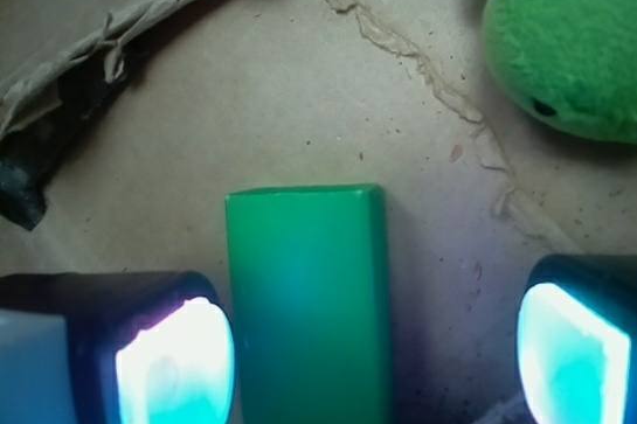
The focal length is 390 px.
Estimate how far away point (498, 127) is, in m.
0.082
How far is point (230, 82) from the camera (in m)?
0.091
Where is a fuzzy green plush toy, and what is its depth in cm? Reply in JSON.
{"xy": [611, 20], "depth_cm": 4.7}
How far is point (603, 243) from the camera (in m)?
0.079
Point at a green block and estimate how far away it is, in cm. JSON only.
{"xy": [307, 247], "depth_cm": 7.5}
